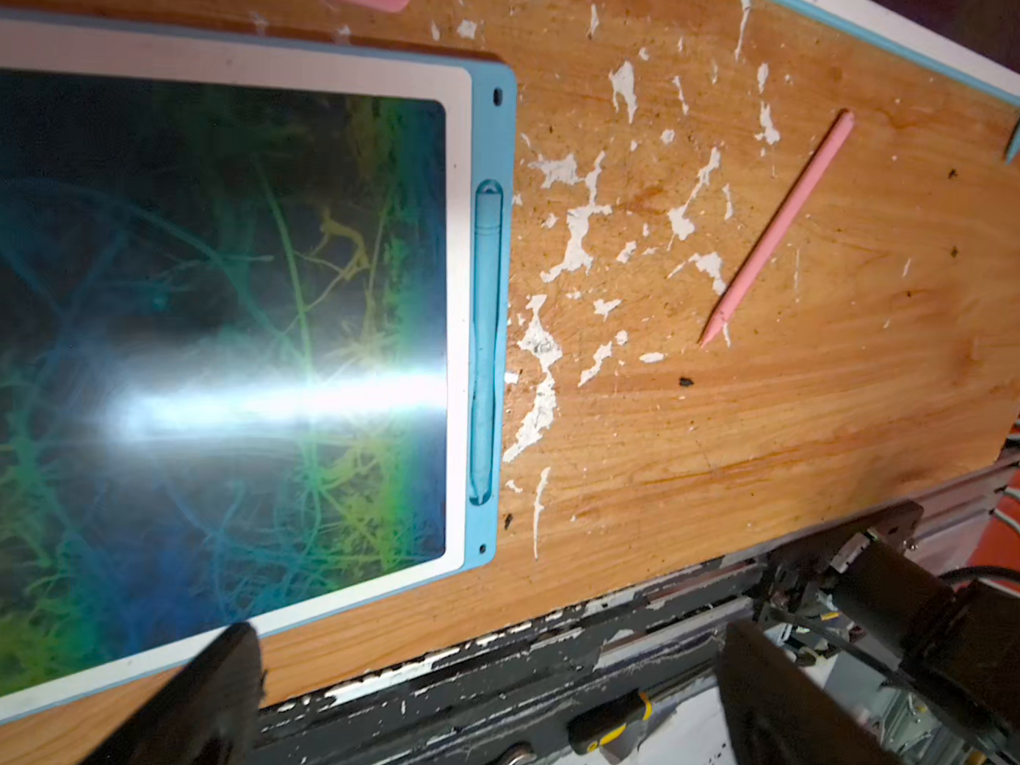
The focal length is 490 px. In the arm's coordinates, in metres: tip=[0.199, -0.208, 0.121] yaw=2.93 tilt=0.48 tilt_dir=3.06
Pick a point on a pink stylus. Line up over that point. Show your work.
Pink stylus: pixel (728, 302)
Going straight down, the gripper lands at: (360, 414)
Error right in the image ≈ 0.176 m
Error up in the image ≈ 0.016 m
Image right, in the arm's axes = (cos(yaw), sin(yaw)) = (cos(2.93), sin(2.93)) = (-0.978, 0.210)
Image up, in the arm's axes = (-sin(yaw), cos(yaw)) = (-0.210, -0.978)
Move = error right × image right + error up × image up = 0.176 × (-0.978, 0.210) + 0.016 × (-0.210, -0.978) = (-0.175, 0.021) m
Goal = tip + move = (0.199, -0.208) + (-0.175, 0.021) = (0.024, -0.187) m
Length of the move = √((-0.175)² + 0.021²) = 0.176 m
Already lined up (within 0.02 m)? 0.176 ≥ 0.02, so no
